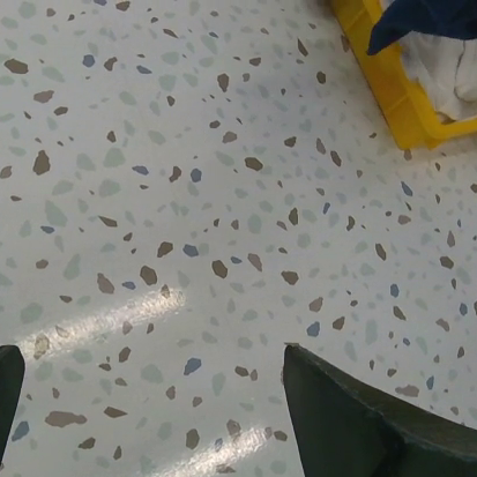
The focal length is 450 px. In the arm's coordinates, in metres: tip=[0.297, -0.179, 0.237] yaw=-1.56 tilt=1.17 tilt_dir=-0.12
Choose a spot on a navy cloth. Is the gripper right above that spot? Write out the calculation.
Navy cloth: at (464, 20)
Going straight down, the gripper lands at: (77, 396)
Offset right in the image ≈ 0.277 m
Offset up in the image ≈ 0.293 m
Image right, in the arm's axes = (cos(yaw), sin(yaw)) = (cos(-1.56), sin(-1.56)) = (0.011, -1.000)
Image up, in the arm's axes = (-sin(yaw), cos(yaw)) = (1.000, 0.011)
Move = offset right × image right + offset up × image up = 0.277 × (0.011, -1.000) + 0.293 × (1.000, 0.011) = (0.296, -0.274) m
New position = tip + move = (0.297, -0.179) + (0.296, -0.274) = (0.593, -0.453) m
Length of the move = √(0.296² + (-0.274)²) = 0.403 m
Lined up (within 0.02 m)? 0.403 ≥ 0.02, so no
